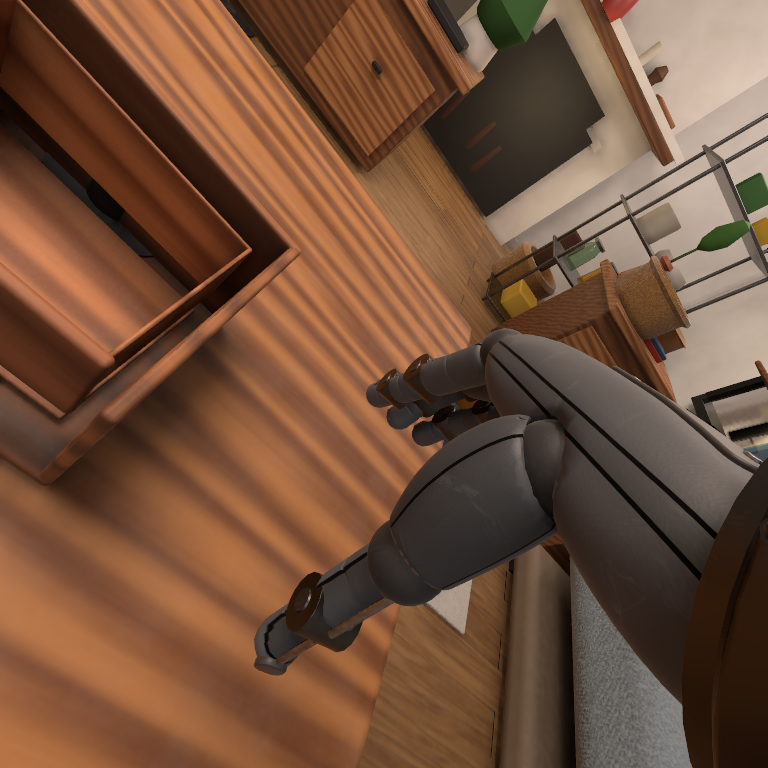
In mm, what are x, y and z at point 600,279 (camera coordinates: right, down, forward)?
(1261, -609, 2486)

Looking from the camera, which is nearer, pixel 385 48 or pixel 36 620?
pixel 36 620

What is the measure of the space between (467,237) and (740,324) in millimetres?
2321

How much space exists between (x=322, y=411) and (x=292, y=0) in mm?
2424

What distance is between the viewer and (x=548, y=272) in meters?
3.533

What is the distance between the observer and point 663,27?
2759 mm

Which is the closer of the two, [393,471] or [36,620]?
[36,620]

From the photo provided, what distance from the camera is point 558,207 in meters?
3.591

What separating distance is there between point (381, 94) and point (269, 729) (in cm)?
247.0

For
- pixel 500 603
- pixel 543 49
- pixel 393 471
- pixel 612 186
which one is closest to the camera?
pixel 393 471

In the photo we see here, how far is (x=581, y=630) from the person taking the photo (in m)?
1.537

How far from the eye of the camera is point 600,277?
2.502 m

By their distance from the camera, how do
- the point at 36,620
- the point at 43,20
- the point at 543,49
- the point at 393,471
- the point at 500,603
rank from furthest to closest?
the point at 543,49 > the point at 500,603 > the point at 393,471 > the point at 43,20 > the point at 36,620

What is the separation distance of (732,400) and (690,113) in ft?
6.629

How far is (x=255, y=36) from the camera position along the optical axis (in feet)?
7.066

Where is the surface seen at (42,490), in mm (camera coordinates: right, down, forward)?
(-194, 60, 242)

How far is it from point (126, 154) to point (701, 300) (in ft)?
15.829

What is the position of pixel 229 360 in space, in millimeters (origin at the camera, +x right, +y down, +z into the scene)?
(-132, -20, 366)

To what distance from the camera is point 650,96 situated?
108.95 inches

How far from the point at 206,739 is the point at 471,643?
5.446 feet

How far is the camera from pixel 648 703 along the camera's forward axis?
4.161 feet

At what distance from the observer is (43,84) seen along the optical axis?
258 mm

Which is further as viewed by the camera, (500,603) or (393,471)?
(500,603)
